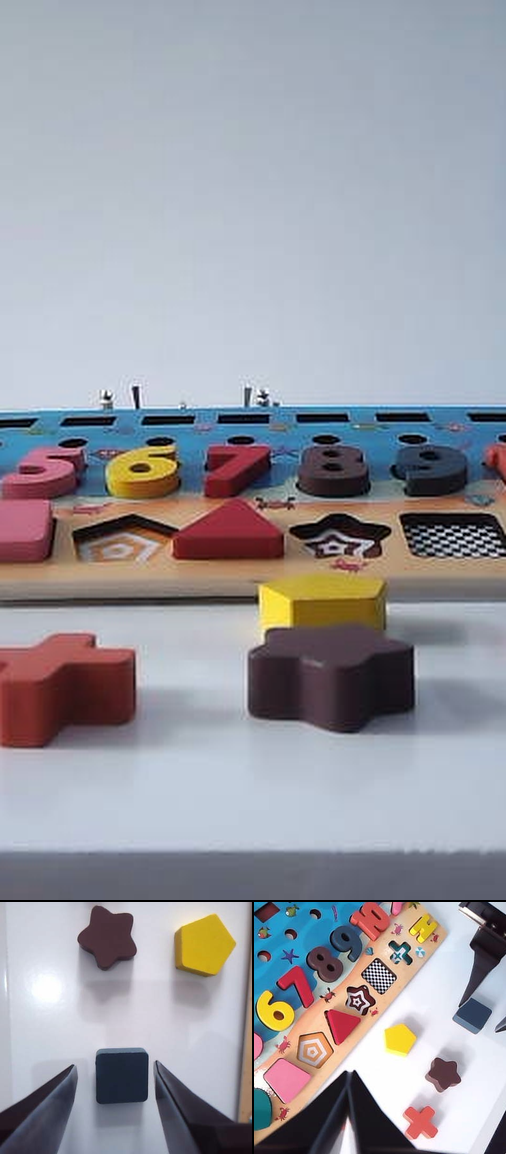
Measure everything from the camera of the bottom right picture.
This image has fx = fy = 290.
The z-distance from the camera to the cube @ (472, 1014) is 34 cm.
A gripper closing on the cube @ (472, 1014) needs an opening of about 3 cm.
